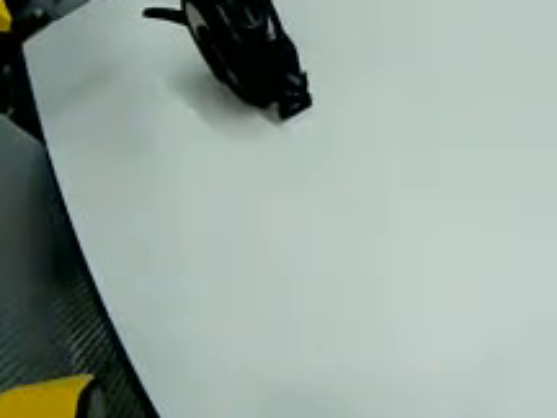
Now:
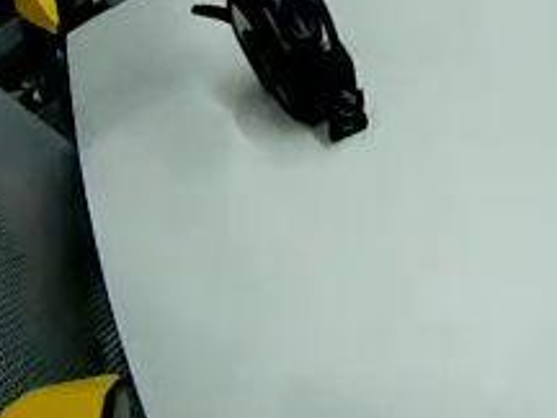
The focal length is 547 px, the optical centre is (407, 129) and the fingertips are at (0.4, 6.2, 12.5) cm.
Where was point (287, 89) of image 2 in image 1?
[238, 74]
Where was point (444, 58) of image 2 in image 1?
[381, 45]
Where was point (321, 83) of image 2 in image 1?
[268, 69]
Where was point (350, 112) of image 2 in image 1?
[296, 92]
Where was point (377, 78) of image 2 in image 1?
[320, 65]
